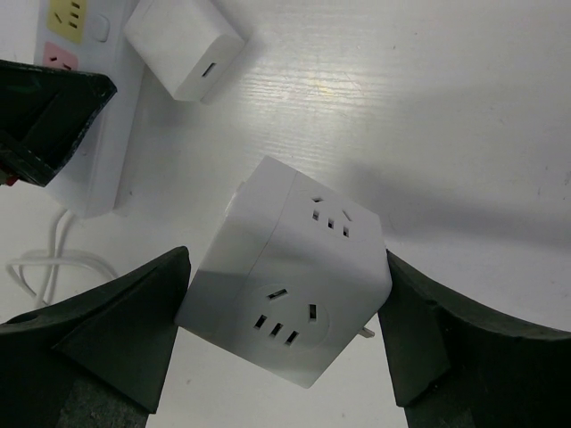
A tight bounding box around the strip must grow to also include the white cube plug adapter. Which side edge has to be pushed outward, the left or right one?
Right
Measuring how far the strip is from the white cube plug adapter, with the tape's end hooked on the white cube plug adapter, which way does the tape run across the photo: left or right?
Left
If the items were numbered upward starting from the bottom of the picture, which of the white cube plug adapter or the strip gets the smaller number?
The white cube plug adapter
